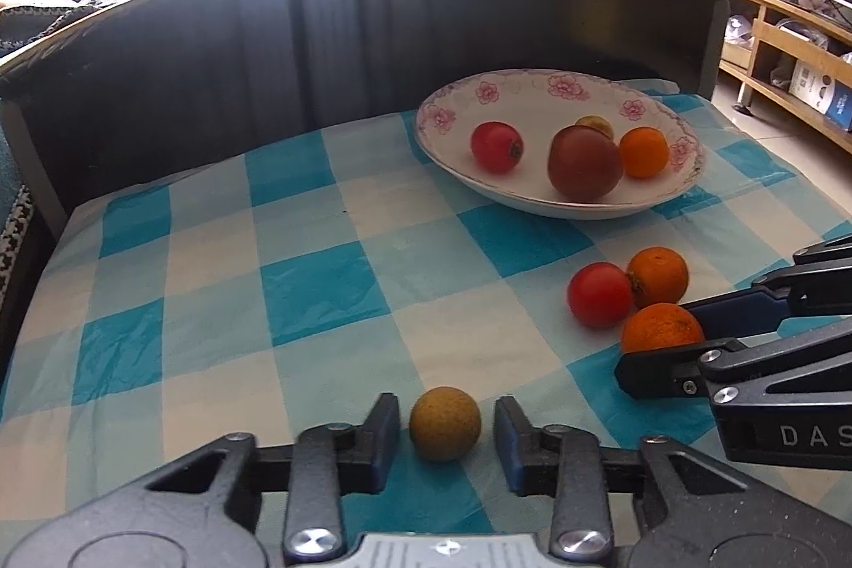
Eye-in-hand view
Operator: Would the small brown fruit at (445, 424) go between two walls 4 centimetres apart?
[a] No [b] Yes
Robot: b
Operator: Give the depth of the cloth relative to the camera.
[a] 10 centimetres [b] 20 centimetres
Robot: b
Operator: distance from camera to the red fruit at (600, 295)?
[a] 11 centimetres [b] 18 centimetres
Robot: b
Operator: Which of the flowered bowl and the small brown fruit at (445, 424) is the camera farther from?
[a] the small brown fruit [b] the flowered bowl
Robot: b
